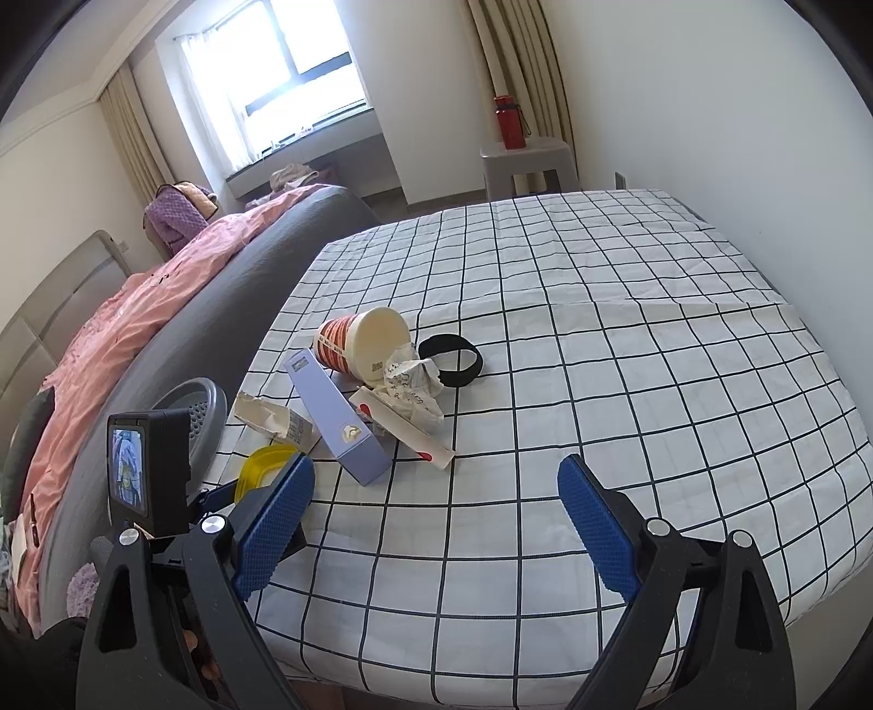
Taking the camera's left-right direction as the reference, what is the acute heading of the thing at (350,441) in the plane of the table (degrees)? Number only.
52
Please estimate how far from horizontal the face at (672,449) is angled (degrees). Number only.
0
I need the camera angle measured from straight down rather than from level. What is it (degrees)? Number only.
49
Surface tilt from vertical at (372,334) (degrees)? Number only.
16
